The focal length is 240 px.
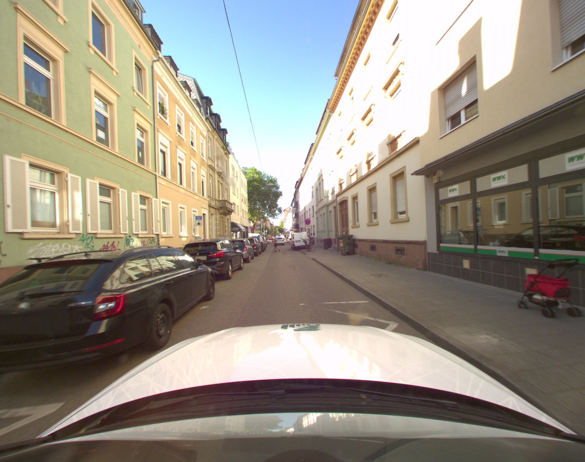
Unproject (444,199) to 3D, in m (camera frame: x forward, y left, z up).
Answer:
(7.17, -4.63, 0.95)

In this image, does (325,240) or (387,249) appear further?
(325,240)

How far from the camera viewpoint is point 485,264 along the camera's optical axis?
19.1 feet

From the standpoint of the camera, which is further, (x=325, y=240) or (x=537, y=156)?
(x=325, y=240)

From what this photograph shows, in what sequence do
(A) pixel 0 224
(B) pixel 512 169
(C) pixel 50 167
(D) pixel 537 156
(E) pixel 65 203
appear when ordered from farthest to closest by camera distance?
(E) pixel 65 203
(C) pixel 50 167
(A) pixel 0 224
(B) pixel 512 169
(D) pixel 537 156

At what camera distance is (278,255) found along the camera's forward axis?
64.1 ft

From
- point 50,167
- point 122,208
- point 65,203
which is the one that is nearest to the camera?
point 50,167

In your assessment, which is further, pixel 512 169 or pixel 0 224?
pixel 0 224

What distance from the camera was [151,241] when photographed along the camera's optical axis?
12.4 meters

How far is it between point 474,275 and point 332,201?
52.0ft

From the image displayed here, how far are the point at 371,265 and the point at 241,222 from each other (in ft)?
114

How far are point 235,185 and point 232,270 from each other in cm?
2987

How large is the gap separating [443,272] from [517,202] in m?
3.88

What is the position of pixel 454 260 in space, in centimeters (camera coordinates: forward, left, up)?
(688, -473, -86)

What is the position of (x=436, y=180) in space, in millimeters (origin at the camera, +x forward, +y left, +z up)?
(7387, -4518, 1564)

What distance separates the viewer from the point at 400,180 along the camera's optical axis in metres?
10.1

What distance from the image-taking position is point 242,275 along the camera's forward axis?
9.80 m

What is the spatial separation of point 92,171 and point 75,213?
1.80m

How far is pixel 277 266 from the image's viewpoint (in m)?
12.3

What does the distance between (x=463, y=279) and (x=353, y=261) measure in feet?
19.1

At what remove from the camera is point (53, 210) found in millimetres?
7558

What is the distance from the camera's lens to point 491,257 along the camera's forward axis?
5.62 metres

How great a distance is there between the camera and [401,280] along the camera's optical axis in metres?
6.95
